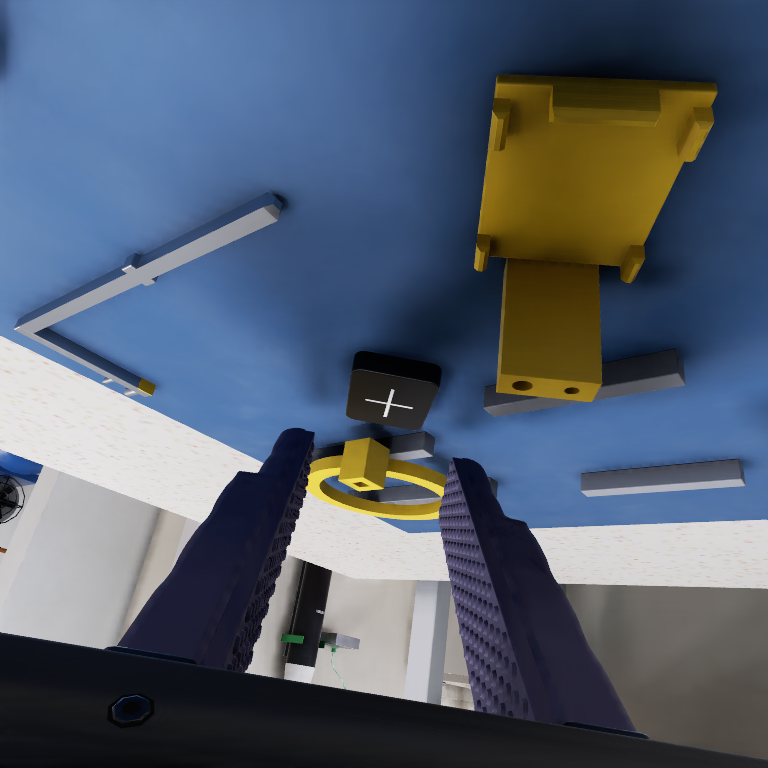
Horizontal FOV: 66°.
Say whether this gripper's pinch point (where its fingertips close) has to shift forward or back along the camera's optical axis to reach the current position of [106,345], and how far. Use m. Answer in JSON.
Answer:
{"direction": "forward", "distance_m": 0.022}

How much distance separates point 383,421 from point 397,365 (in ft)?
0.128

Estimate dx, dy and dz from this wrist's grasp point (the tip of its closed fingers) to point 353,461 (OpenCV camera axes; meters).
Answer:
(-0.011, 0.000, 0.040)

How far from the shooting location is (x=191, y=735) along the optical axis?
0.062 metres

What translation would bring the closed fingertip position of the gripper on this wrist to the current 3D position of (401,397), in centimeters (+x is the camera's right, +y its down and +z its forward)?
(0.8, -2.7, 0.6)

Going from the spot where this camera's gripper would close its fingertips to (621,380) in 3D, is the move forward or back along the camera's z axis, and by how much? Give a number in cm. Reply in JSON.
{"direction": "back", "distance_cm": 2.6}

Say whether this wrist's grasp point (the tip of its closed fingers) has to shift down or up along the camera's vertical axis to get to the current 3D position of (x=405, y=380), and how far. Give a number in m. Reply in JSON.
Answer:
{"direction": "up", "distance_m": 0.033}

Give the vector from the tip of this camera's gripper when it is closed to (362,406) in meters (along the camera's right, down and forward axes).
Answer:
(-0.006, -0.024, 0.018)

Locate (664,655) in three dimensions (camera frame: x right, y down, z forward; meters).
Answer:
(0.408, 0.395, 0.860)

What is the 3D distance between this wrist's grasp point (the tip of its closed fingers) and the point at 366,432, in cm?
6.2

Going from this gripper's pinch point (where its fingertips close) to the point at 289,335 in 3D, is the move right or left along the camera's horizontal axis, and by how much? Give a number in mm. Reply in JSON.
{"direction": "left", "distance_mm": 30}

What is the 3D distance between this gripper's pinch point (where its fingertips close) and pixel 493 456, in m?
0.082

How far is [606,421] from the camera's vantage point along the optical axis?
223 mm

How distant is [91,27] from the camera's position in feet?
0.365

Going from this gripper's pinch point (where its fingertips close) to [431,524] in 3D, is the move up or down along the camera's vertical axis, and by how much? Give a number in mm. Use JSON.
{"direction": "down", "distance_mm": 61}

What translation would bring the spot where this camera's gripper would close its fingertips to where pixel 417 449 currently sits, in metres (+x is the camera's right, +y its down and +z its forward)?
(0.017, -0.004, 0.047)

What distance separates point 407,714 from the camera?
70 mm

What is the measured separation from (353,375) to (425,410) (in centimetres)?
3.3

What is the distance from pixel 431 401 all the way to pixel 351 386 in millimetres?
29

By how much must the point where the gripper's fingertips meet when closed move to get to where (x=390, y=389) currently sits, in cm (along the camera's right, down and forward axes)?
(0.4, -3.0, 0.2)
